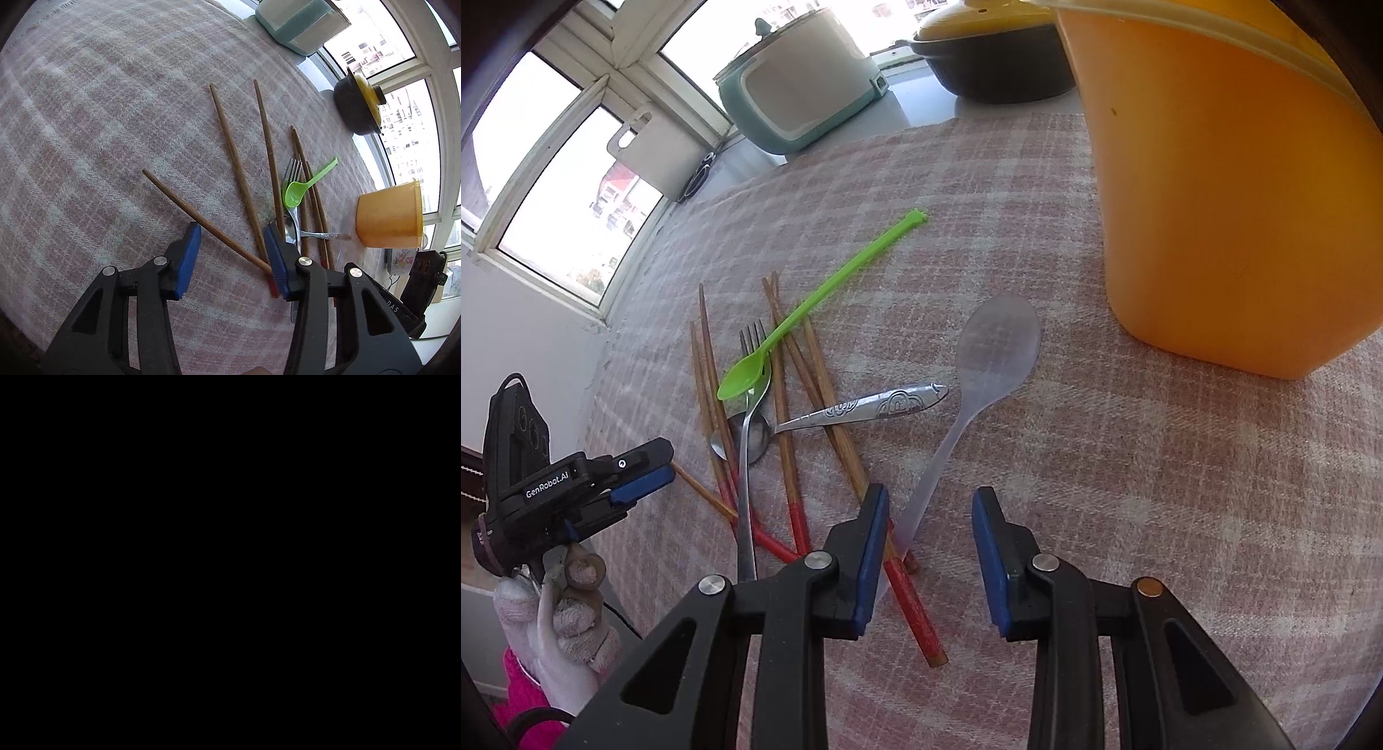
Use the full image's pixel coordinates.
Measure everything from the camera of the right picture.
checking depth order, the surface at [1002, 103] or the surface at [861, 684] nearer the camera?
The surface at [861, 684], by the look of it.
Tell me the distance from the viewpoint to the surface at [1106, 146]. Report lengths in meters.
Close to 0.06 m.
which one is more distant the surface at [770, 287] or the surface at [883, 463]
Farther: the surface at [770, 287]
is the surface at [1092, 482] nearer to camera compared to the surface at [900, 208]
yes
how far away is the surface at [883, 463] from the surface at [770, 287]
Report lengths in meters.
0.16 m or so.
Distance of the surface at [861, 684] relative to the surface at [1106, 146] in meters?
About 0.23 m, straight-line.
